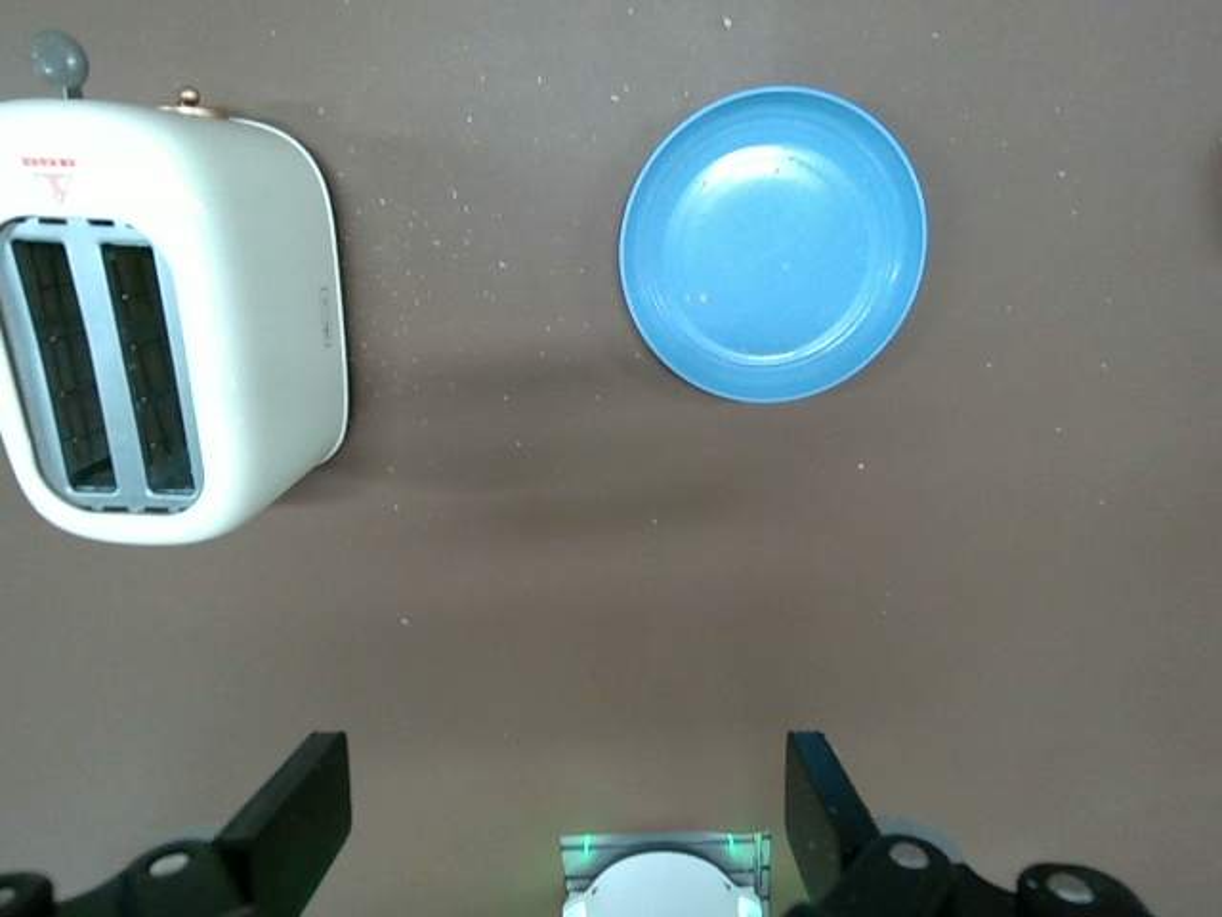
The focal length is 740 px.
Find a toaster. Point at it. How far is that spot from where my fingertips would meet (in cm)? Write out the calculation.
Where the fingertips would meet: at (571, 746), depth ≈ 16.4 cm
Toaster: at (176, 363), depth ≈ 36.5 cm
Ahead = object depth - fingertip depth = 36.5 - 16.4 = 20.1 cm
Right of the fingertips ≈ -20.9 cm
Down from the fingertips ≈ -11.3 cm
Distance = √(ahead² + right² + down²) = √(20.1² + (-20.9)² + (-11.3)²) = 31.1 cm
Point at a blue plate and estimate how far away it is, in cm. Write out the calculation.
Location: (774, 237)
Edges: (774, 88), (774, 400)
Span in the image = 400 - 88 = 312 px
True span ≈ 19.7 cm
Depth = focal length · true span / span in the image = 740 · 19.7 / 312 = 46.7 cm
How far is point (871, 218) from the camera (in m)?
0.48
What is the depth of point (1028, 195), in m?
0.49
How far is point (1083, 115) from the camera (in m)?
0.47
